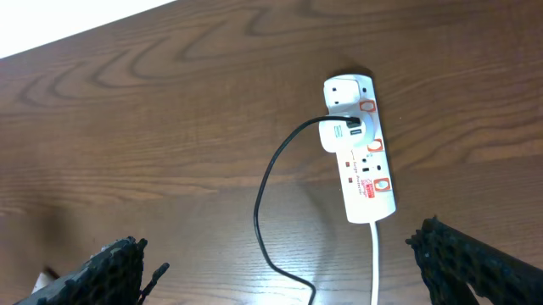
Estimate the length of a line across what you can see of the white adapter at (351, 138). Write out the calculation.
Real span ≈ 20.7 cm
Edges: (339, 75), (368, 222)
Span in pixels = sqrt((368 - 339)^2 + (222 - 75)^2) = 150 px
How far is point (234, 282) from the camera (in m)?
0.447
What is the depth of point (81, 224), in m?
0.536
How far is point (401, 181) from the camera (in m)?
0.387
